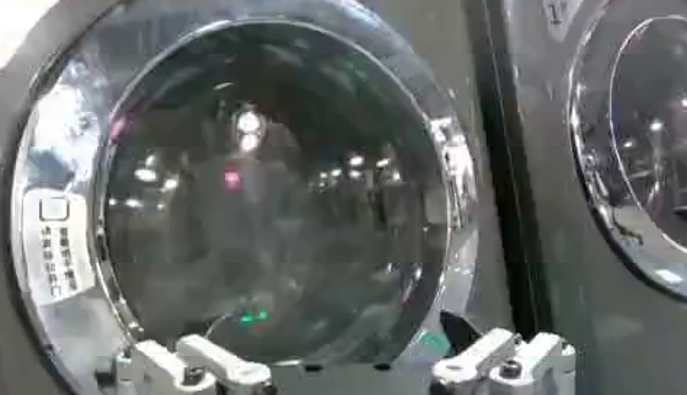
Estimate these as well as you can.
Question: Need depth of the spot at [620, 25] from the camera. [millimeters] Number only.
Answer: 858

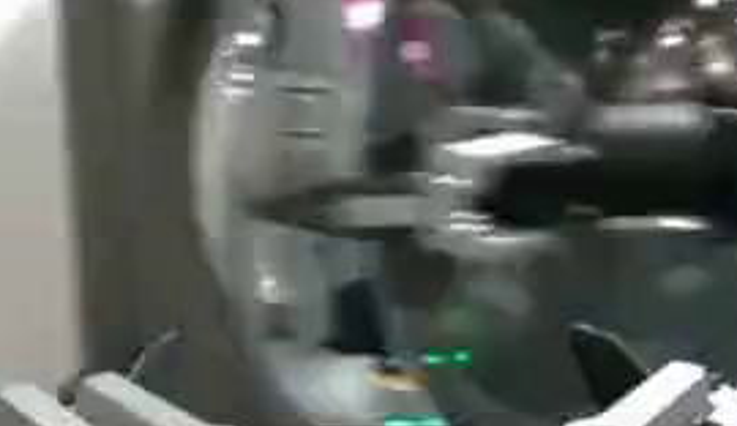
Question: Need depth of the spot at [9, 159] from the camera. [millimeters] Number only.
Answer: 1252

